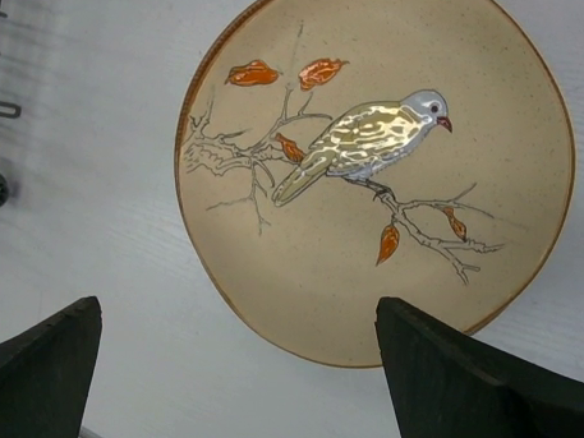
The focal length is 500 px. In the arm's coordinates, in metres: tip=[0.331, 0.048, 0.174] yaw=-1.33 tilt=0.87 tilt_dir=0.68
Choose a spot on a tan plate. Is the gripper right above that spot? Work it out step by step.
Tan plate: at (377, 139)
Spot straight below the gripper: (347, 258)
Gap right in the image ≈ 0.014 m
Gap up in the image ≈ 0.060 m
Image right, in the arm's axes = (cos(yaw), sin(yaw)) = (cos(-1.33), sin(-1.33)) = (0.238, -0.971)
Image up, in the arm's axes = (-sin(yaw), cos(yaw)) = (0.971, 0.238)
Move = gap right · image right + gap up · image up = 0.014 · (0.238, -0.971) + 0.060 · (0.971, 0.238) = (0.062, 0.001) m
Goal = tip + move = (0.331, 0.048) + (0.062, 0.001) = (0.393, 0.049) m
Length of the move = √(0.062² + 0.001²) = 0.062 m
Lined up (within 0.02 m)? 0.062 ≥ 0.02, so no
